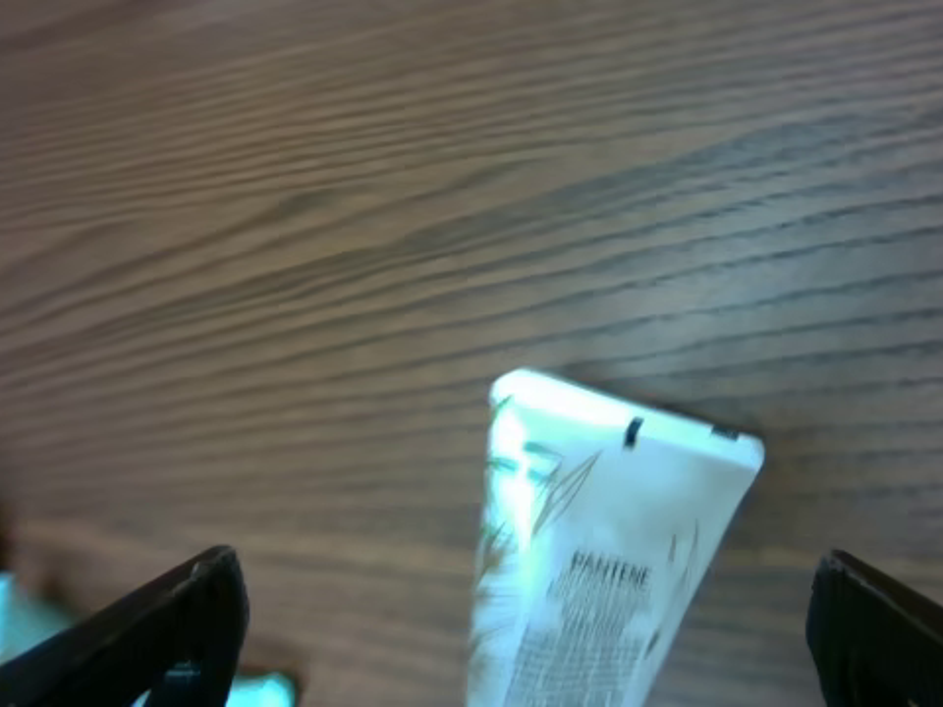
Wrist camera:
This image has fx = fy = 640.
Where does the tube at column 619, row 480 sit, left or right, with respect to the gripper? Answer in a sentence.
From the hand's current position, the tube at column 619, row 480 is to the right.
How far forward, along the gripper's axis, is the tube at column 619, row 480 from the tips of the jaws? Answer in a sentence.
The fingertips would come level with the tube at column 619, row 480 after a forward move of 5.9 centimeters.
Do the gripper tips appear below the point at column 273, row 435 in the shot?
Yes.
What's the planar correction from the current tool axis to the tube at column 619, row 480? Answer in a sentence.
Aligning the claw with the tube at column 619, row 480 in the gripper's frame takes 2.3 centimeters to the right and 2.4 centimeters down.
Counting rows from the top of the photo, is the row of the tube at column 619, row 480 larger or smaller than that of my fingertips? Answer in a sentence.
The row number is smaller for the tube at column 619, row 480.
